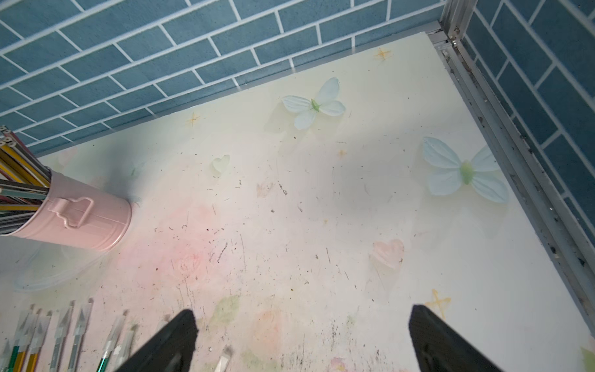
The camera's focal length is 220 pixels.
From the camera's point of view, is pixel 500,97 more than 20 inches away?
No.
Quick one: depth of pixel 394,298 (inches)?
9.8 inches.
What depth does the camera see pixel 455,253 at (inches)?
10.0 inches.
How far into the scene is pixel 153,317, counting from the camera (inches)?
12.2 inches.
